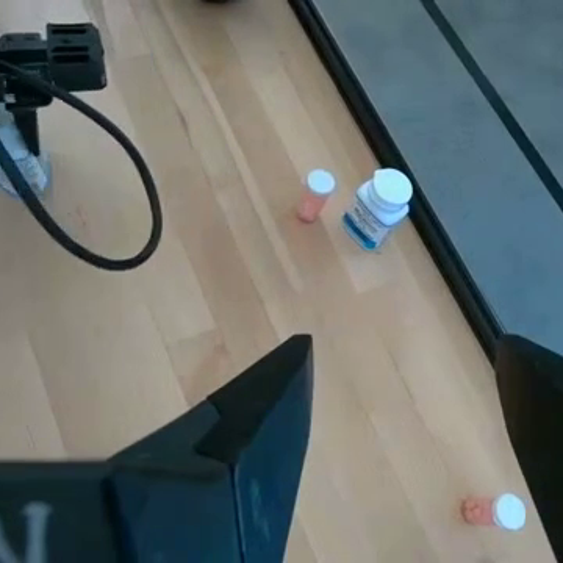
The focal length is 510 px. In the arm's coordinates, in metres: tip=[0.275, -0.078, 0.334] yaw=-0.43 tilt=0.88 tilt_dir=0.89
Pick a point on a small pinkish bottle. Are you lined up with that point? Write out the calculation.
Small pinkish bottle: pixel (321, 182)
Going straight down, the gripper lands at: (240, 498)
Offset right in the image ≈ 0.041 m
Offset up in the image ≈ 0.270 m
Image right, in the arm's axes = (cos(yaw), sin(yaw)) = (cos(-0.43), sin(-0.43)) = (0.909, -0.417)
Image up, in the arm's axes = (-sin(yaw), cos(yaw)) = (0.417, 0.909)
Move = offset right × image right + offset up × image up = 0.041 × (0.909, -0.417) + 0.270 × (0.417, 0.909) = (0.150, 0.228) m
Goal = tip + move = (0.275, -0.078) + (0.150, 0.228) = (0.425, 0.150) m
Length of the move = √(0.150² + 0.228²) = 0.273 m
Lined up (within 0.02 m)? 0.273 ≥ 0.02, so no
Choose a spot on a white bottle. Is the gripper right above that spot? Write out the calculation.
White bottle: pixel (379, 210)
Going straight down, the gripper lands at: (240, 498)
Offset right in the image ≈ 0.097 m
Offset up in the image ≈ 0.247 m
Image right, in the arm's axes = (cos(yaw), sin(yaw)) = (cos(-0.43), sin(-0.43)) = (0.909, -0.417)
Image up, in the arm's axes = (-sin(yaw), cos(yaw)) = (0.417, 0.909)
Move = offset right × image right + offset up × image up = 0.097 × (0.909, -0.417) + 0.247 × (0.417, 0.909) = (0.191, 0.184) m
Goal = tip + move = (0.275, -0.078) + (0.191, 0.184) = (0.466, 0.106) m
Length of the move = √(0.191² + 0.184²) = 0.265 m
Lined up (within 0.02 m)? 0.265 ≥ 0.02, so no
